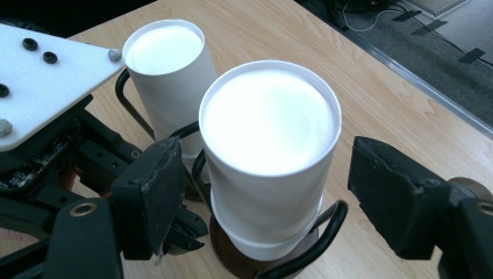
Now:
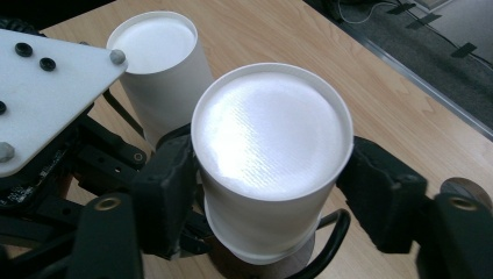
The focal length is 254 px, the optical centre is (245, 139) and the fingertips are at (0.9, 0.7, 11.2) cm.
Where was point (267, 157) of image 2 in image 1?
[265, 142]
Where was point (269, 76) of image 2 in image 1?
[267, 72]
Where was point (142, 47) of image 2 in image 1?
[153, 52]
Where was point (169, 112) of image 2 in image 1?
[175, 112]
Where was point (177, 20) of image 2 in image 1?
[185, 27]
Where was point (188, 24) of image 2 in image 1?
[196, 31]
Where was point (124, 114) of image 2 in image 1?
[137, 116]
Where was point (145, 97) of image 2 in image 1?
[154, 97]
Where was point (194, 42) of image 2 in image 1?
[201, 46]
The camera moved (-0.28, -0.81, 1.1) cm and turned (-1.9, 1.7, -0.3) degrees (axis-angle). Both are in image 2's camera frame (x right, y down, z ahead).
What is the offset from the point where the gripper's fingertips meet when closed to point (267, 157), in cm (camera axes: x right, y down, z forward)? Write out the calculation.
Same point in image 1: (265, 142)
Lens distortion: small
Corrected for the turn = (265, 142) rotated by (1.9, -1.7, 0.3) degrees = (257, 134)
Parallax in y = 134 - 157 = -23 px
Pixels from centre = 134 - 139 = -5 px
Depth = (focal length × move down - pixels from centre × move ahead) / parallax = (254 × (-0.81) - (-5) × 1.1) / (-23) = (-205.74 - (-5.5)) / (-23) = -200.24 / (-23) = 8.7 cm
Right of the camera = (x - centre x) × depth / focal length = (267 - 245) × 8.7 / 254 = 0.8 cm
Down from the camera = (y - centre y) × depth / focal length = (157 - 139) × 8.7 / 254 = 0.6 cm
From the fingertips = (right, down, depth) - fingertips = (0.8, 0.6, 8.7) - (0.9, 0.7, 11.2) = (-0.1, -0.1, -2.5) cm
Between the fingers? yes
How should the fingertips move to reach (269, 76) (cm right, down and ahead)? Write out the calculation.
Same point in image 1: (267, 72)
Lens distortion: small
Corrected for the turn = (267, 72) rotated by (1.9, -1.7, 0.3) degrees = (260, 63)
Parallax in y = 63 - 76 = -13 px
Pixels from centre = 63 - 139 = -76 px
Depth = (focal length × move down - pixels from centre × move ahead) / parallax = (254 × (-0.81) - (-76) × 1.1) / (-13) = (-205.74 - (-83.6)) / (-13) = -122.14 / (-13) = 9.4 cm
Right of the camera = (x - centre x) × depth / focal length = (269 - 245) × 9.4 / 254 = 0.9 cm
Down from the camera = (y - centre y) × depth / focal length = (76 - 139) × 9.4 / 254 = -2.3 cm
From the fingertips = (right, down, depth) - fingertips = (0.9, -2.3, 9.4) - (0.9, 0.7, 11.2) = (0.0, -3.0, -1.8) cm
Between the fingers? no
